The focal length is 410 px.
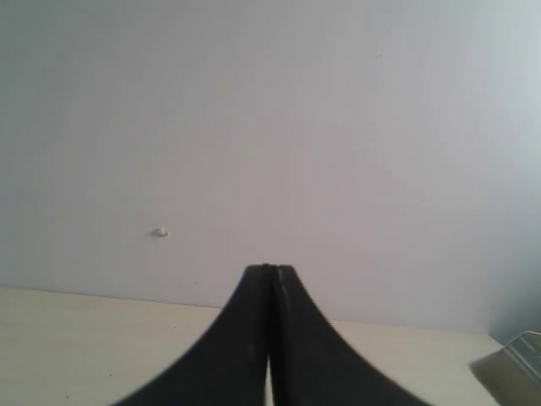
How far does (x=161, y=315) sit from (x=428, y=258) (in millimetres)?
545

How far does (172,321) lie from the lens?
2.230 ft

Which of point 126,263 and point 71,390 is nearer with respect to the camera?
point 71,390

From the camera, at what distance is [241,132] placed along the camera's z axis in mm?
669

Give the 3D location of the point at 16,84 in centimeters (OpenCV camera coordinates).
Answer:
(-33.5, -13.2, 55.8)

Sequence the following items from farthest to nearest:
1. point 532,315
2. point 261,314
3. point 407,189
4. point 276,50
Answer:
point 532,315 → point 407,189 → point 276,50 → point 261,314

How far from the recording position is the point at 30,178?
60.0 centimetres

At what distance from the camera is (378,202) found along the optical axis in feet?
2.597

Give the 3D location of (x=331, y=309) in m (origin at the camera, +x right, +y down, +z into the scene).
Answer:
(0.127, 0.255, 0.846)

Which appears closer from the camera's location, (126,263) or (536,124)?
(126,263)

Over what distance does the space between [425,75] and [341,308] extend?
47.6cm

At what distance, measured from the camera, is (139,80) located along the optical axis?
0.600m

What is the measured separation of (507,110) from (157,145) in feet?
2.157

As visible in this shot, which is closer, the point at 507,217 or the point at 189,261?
the point at 189,261

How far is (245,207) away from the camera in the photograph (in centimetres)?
71.4

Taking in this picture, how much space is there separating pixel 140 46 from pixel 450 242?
70.4 cm

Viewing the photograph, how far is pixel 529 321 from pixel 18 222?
112.7 centimetres

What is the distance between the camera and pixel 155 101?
61.5cm

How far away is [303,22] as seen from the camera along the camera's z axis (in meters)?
0.640

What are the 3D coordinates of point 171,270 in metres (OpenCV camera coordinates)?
(-0.167, 0.147, 0.710)

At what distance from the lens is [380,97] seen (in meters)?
0.721

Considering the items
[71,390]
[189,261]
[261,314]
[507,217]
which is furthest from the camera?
[507,217]

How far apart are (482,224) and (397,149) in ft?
0.938
